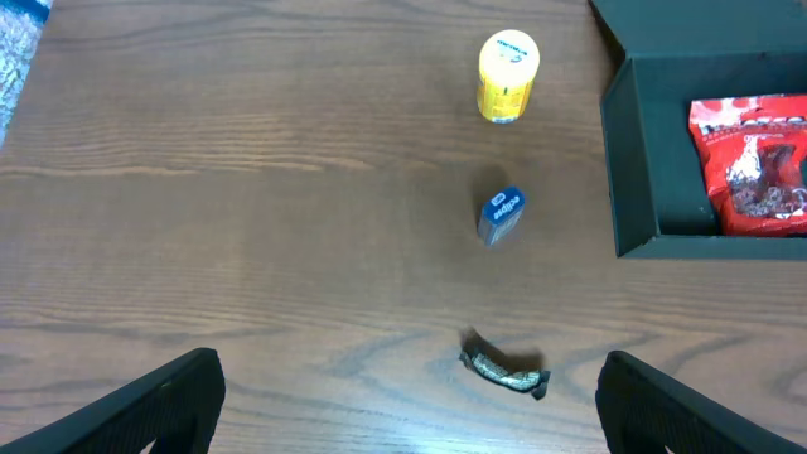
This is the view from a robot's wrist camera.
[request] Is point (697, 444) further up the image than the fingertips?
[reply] No
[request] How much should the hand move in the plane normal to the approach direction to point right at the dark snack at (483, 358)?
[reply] Right by 7.0 cm, down by 19.7 cm
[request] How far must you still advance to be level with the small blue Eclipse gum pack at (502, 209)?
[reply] 25.8 cm
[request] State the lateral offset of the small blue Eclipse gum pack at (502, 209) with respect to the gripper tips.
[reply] Right by 8.4 cm
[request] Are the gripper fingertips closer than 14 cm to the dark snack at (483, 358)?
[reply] No
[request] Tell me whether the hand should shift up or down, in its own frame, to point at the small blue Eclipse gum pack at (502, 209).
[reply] Down
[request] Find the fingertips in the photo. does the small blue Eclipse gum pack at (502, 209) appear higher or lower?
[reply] Higher
